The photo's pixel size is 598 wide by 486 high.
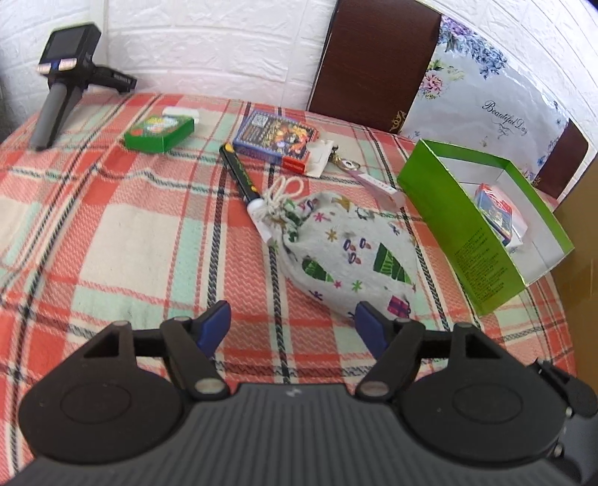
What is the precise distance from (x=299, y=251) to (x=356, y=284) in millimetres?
45

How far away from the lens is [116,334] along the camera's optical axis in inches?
3.07

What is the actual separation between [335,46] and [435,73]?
17.7 centimetres

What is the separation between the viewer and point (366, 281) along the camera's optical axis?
0.188m

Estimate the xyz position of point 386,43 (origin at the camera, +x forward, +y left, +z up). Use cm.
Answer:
(33.9, -15.0, 31.0)

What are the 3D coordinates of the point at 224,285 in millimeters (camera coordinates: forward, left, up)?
(203, 49, -33)

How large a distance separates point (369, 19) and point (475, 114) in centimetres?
28.0

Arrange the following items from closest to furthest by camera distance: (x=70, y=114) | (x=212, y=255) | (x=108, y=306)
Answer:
(x=108, y=306), (x=212, y=255), (x=70, y=114)

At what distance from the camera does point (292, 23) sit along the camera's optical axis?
0.332 meters

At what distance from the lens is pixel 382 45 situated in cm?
34.3

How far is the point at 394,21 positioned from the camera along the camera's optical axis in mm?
308

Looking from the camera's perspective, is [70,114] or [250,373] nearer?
[250,373]

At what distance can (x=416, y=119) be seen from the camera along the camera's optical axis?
441mm

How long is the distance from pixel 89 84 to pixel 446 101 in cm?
59.7

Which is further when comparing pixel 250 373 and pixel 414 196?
pixel 414 196

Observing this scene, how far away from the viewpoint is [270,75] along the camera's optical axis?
0.399m

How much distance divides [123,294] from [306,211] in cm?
14.6

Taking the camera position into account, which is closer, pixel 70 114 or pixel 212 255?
pixel 212 255

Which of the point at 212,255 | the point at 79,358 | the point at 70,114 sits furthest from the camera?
the point at 70,114

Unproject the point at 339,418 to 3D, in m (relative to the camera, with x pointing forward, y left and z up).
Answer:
(0.051, -0.010, -0.038)

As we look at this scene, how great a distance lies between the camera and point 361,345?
0.195m

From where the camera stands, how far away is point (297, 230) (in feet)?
0.623

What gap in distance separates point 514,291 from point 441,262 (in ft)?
0.295
